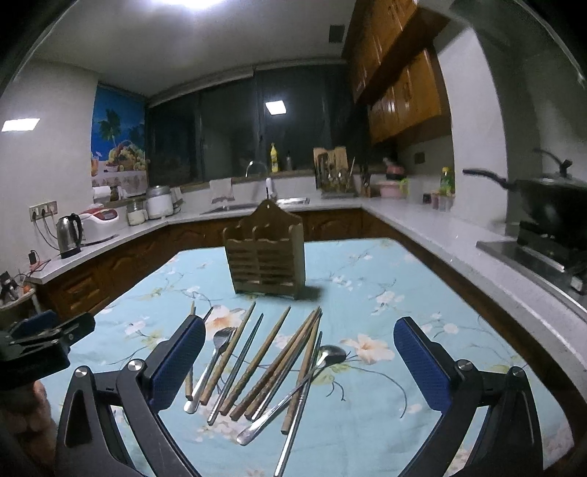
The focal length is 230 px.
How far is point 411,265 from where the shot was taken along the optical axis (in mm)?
518

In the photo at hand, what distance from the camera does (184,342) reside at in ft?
0.264

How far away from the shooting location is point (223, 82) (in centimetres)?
177.3

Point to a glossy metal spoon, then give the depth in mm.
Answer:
(294,389), 221 mm

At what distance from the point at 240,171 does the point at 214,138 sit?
0.493m

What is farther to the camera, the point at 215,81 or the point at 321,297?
the point at 215,81

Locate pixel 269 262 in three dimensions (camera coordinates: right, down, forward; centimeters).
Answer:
(-5.3, 2.0, 41.8)

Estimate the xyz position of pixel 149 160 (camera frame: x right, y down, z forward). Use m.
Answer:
(-1.729, -1.053, 2.045)

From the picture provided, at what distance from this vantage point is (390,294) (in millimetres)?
400

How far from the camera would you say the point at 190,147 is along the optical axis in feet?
6.659

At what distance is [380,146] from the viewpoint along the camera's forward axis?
1.876m

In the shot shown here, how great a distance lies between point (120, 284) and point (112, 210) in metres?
0.496

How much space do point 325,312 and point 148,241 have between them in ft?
4.711

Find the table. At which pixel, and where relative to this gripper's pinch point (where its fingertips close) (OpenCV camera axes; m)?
(367, 271), offset (0.161, 0.009, 0.386)

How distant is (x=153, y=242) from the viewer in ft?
4.480

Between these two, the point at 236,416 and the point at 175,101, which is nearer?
the point at 236,416

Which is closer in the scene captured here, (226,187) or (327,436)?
(327,436)

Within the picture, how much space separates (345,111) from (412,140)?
2.550 ft

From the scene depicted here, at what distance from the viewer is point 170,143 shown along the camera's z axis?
6.591 ft
